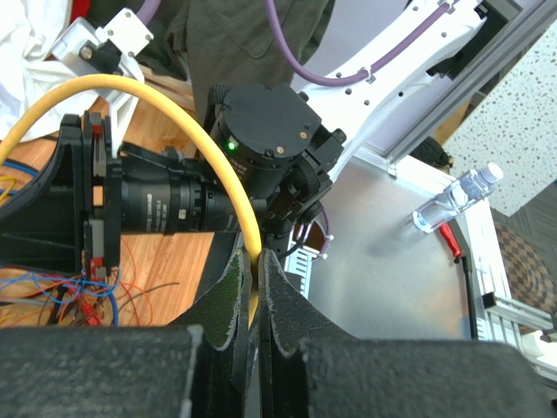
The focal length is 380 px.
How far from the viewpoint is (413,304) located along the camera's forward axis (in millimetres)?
682

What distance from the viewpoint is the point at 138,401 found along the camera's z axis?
0.094ft

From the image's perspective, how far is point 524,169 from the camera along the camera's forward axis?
237.0 centimetres

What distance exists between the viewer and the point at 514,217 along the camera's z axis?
8.374ft

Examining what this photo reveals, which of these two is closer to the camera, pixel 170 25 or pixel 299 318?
pixel 299 318

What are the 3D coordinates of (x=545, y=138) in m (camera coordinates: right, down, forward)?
(1.525, -0.403, 2.230)

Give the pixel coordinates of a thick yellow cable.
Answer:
[142,91]

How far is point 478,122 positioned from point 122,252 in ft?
7.40

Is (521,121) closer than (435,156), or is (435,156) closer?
(435,156)

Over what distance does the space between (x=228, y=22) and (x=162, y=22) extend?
0.21 m

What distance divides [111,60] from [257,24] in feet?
0.98

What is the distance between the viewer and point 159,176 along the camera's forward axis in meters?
0.25

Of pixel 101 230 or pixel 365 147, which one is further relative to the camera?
pixel 365 147

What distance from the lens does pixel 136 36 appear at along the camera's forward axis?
0.672ft

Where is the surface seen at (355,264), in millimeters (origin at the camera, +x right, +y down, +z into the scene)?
(134, 98, 670)

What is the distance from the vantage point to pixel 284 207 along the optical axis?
318 millimetres

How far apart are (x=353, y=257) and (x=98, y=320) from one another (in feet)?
1.40

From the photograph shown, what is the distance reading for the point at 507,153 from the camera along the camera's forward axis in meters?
2.32
